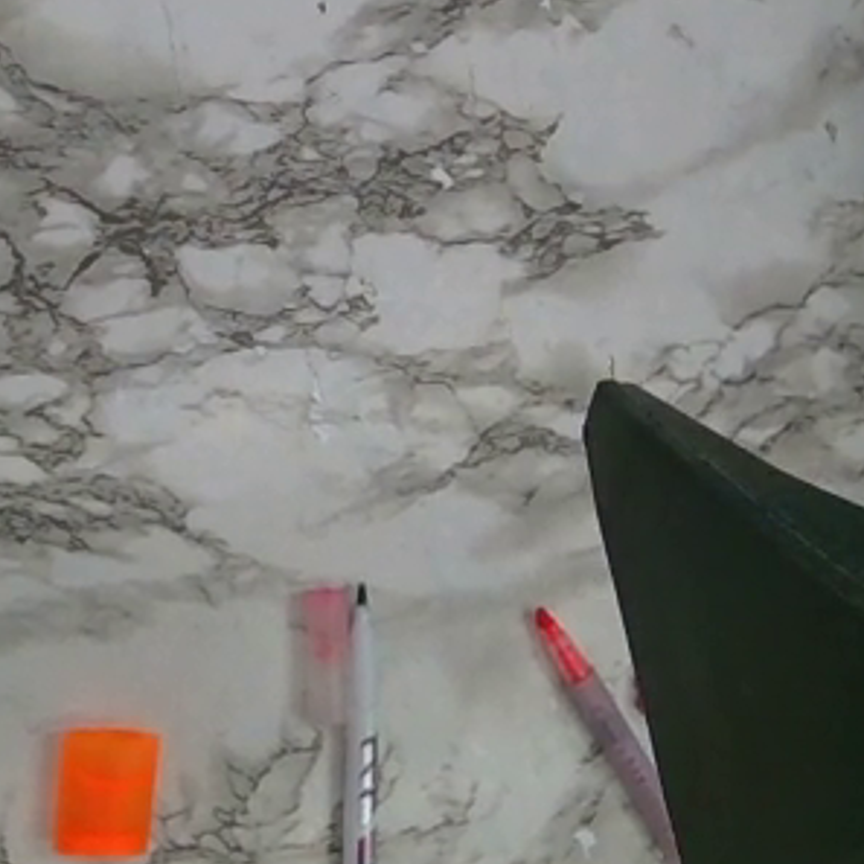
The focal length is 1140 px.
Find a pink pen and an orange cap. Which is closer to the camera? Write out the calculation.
Pink pen: pixel (592, 699), depth: about 37.5 cm
Orange cap: pixel (106, 766), depth: about 31.2 cm
Comparison: 31.2 < 37.5
Closer: orange cap
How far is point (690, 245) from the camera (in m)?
0.432
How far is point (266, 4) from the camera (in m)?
0.388
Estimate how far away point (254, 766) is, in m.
0.336
